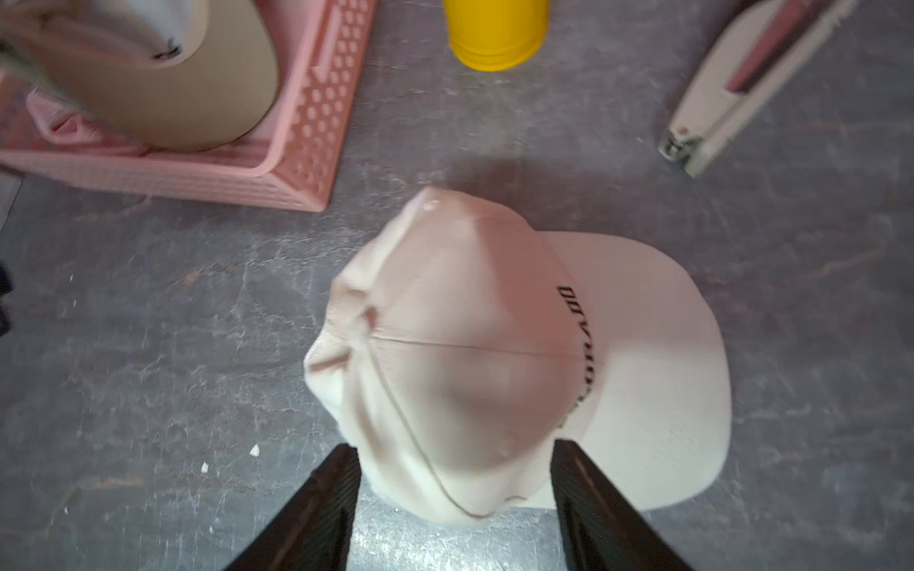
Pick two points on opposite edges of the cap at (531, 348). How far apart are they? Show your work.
Real size ≈ 18.6 cm
Edge pixels: (483, 519), (564, 232)
Size in pixels = √((564 − 483)² + (519 − 232)²) = 298 px
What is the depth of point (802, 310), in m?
0.21
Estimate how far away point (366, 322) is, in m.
0.14
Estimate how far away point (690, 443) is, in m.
0.20
